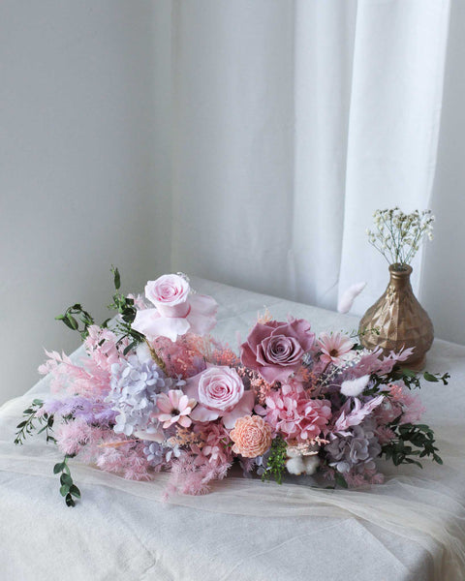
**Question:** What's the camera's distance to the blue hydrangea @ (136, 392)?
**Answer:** ~1.1 m

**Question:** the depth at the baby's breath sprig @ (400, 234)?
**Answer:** ~1.3 m

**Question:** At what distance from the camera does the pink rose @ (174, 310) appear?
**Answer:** ~1.1 m

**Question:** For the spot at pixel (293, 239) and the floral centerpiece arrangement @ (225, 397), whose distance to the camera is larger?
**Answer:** the spot at pixel (293, 239)

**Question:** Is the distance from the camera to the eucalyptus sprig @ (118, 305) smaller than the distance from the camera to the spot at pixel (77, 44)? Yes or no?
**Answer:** yes

